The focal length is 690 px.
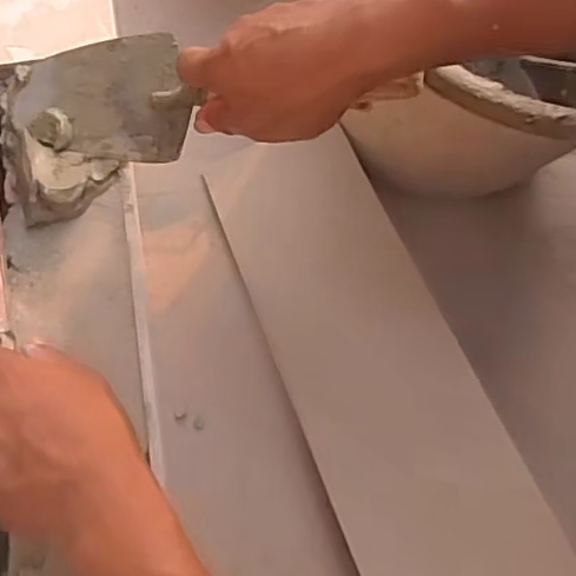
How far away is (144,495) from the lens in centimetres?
33.5

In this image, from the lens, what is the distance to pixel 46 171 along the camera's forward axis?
447 mm

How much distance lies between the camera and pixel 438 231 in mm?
583

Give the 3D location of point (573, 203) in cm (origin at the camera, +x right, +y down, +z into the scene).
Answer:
(22.1, -7.4, 61.1)

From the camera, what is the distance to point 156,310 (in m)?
0.536

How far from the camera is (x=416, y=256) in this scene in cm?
57.3

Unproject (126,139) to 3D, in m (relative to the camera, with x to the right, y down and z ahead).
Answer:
(-0.114, -0.105, 0.468)

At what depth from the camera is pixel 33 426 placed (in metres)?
0.341

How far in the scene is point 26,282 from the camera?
0.450 meters

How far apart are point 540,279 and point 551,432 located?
11.8 cm

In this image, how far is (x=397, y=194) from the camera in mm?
585

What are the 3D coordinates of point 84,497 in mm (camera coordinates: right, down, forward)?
(-97, 96, 327)

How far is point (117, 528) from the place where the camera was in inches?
12.63
